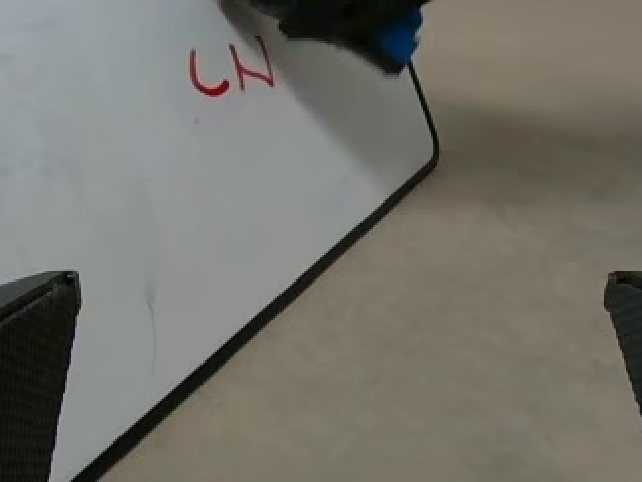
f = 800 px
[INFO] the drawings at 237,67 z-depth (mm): 263
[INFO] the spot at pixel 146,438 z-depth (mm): 223
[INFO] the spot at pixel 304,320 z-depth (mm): 269
